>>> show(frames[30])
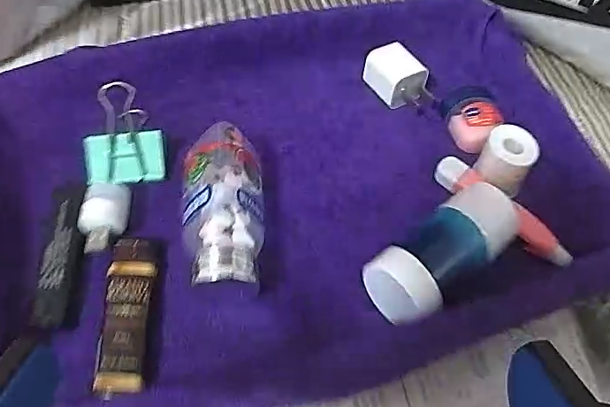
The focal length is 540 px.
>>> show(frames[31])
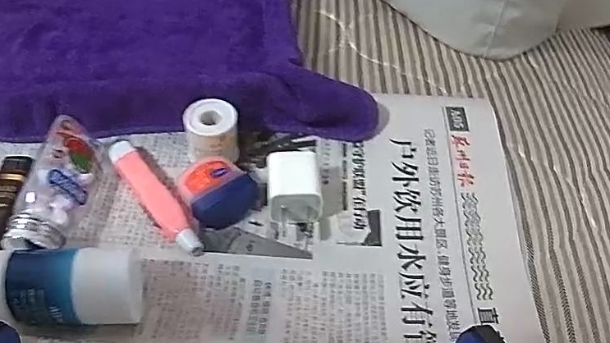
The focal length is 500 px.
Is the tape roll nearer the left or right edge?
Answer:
left
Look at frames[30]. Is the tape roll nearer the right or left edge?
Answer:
right
